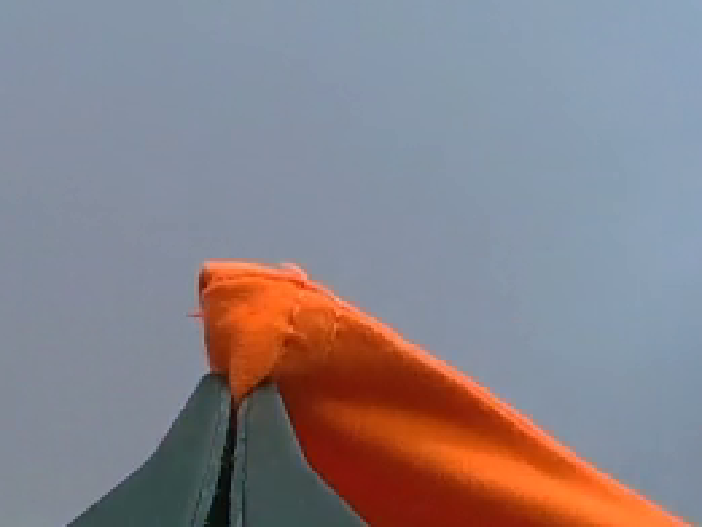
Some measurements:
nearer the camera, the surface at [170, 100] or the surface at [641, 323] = the surface at [170, 100]
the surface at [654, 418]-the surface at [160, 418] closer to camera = the surface at [160, 418]
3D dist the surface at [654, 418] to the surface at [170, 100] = 23in
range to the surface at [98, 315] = 30in
